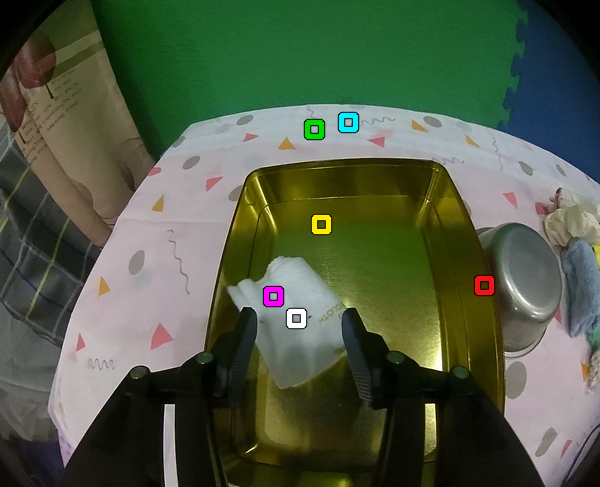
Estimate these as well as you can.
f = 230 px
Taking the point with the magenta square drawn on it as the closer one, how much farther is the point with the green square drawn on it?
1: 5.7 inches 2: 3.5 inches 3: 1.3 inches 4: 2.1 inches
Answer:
1
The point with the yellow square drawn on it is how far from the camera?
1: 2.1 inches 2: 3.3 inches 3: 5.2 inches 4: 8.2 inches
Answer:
4
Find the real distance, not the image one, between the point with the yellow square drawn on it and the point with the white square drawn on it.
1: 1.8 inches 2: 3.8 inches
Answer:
2
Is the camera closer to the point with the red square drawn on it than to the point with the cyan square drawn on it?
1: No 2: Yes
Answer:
2
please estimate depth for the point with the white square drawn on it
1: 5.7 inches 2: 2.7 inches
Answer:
1
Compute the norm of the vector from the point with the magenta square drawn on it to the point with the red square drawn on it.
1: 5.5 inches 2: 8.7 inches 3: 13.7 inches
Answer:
1
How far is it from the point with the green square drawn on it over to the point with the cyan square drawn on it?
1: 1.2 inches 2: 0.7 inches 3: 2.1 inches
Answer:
3
